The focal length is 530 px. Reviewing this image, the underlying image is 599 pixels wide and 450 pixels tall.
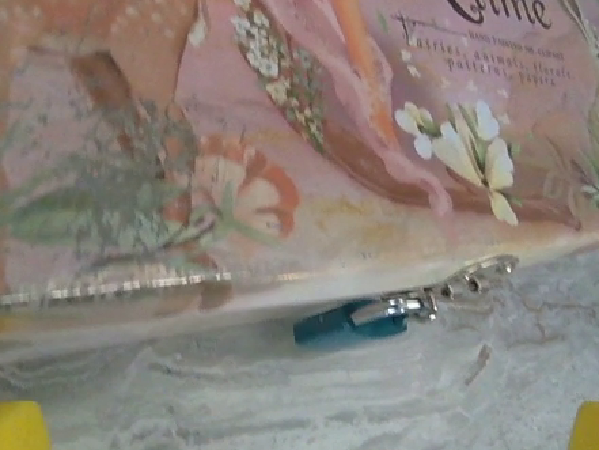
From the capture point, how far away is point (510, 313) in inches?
9.70

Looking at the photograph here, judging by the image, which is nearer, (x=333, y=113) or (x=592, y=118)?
(x=333, y=113)

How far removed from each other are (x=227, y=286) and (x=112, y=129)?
0.090 ft

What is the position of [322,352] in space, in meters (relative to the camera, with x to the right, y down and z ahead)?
(0.008, 0.044, 0.183)

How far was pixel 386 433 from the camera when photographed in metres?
0.187

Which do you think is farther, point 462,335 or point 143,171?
point 462,335

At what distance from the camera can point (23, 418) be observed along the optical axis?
8.6 cm

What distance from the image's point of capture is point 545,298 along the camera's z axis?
0.871 feet

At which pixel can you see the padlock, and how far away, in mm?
[337, 328], 154 mm

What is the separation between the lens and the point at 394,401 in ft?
0.634

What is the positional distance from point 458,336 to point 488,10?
131 millimetres

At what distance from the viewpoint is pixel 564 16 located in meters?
0.175

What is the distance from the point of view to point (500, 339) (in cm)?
23.7

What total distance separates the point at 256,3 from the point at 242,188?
38 mm

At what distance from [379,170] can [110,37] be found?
2.04 inches

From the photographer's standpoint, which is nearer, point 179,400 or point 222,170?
point 222,170

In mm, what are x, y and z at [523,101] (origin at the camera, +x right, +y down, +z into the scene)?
(60, -33, 142)

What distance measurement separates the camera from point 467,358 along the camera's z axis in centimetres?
22.1
